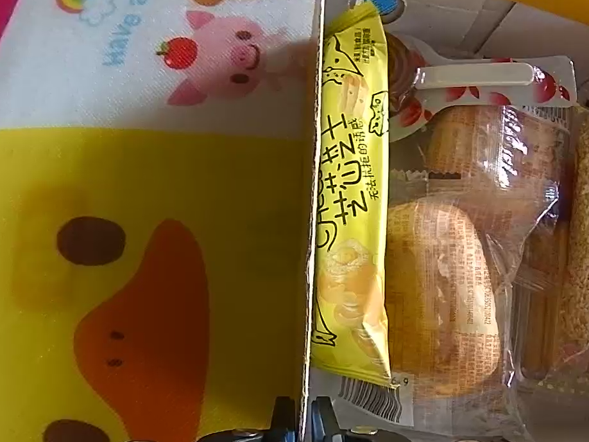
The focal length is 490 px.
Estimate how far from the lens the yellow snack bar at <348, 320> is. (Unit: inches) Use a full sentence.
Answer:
Measured from the camera, the yellow snack bar at <348, 320> is 5.9 inches away.
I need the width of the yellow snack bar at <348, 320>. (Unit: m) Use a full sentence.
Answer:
The yellow snack bar at <348, 320> measures 0.023 metres across.
